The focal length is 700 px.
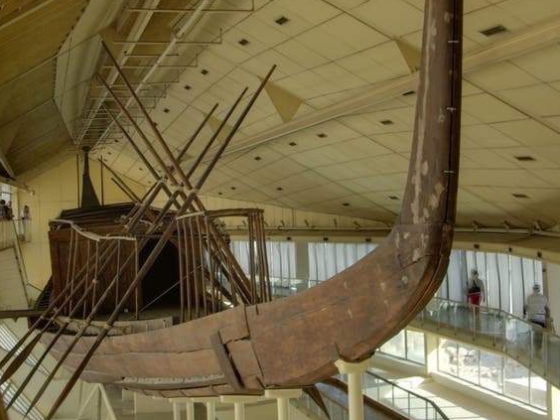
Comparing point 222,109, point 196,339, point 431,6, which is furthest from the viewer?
point 222,109

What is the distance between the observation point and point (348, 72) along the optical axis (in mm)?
10936

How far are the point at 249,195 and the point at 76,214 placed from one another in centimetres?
1259

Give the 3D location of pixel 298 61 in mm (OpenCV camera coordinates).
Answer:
(297, -2416, 11414)

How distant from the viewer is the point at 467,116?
34.0ft

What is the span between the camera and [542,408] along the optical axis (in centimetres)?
1614

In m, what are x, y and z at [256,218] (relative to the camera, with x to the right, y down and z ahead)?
(-0.25, 0.10, 7.64)

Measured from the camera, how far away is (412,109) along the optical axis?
11054 millimetres

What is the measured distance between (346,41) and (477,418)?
1066cm

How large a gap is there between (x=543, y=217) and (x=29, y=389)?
14.0 metres

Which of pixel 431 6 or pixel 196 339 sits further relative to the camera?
pixel 196 339

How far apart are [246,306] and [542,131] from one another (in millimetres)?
6098

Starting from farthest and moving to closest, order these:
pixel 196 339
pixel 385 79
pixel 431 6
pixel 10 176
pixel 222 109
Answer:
pixel 10 176, pixel 222 109, pixel 385 79, pixel 196 339, pixel 431 6

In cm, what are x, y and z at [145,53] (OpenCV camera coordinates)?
(-273, -318, 1421)

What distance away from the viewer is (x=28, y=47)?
10.1 m

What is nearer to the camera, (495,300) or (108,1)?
(108,1)

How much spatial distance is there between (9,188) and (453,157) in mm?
33126

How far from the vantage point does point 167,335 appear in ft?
22.1

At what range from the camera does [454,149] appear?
358 cm

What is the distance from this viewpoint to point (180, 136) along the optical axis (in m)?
20.2

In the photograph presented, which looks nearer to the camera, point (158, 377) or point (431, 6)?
point (431, 6)

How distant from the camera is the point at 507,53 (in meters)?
8.01

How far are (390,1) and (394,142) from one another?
4.62 meters
